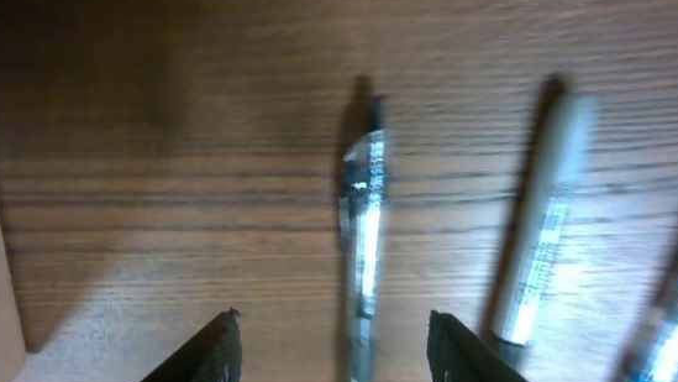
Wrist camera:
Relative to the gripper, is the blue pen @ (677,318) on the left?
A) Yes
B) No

B

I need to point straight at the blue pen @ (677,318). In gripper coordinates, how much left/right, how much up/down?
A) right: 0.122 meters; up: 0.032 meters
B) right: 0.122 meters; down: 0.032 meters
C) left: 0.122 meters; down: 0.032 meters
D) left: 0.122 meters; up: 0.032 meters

B

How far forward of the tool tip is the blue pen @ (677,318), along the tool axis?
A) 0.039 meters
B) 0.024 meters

A

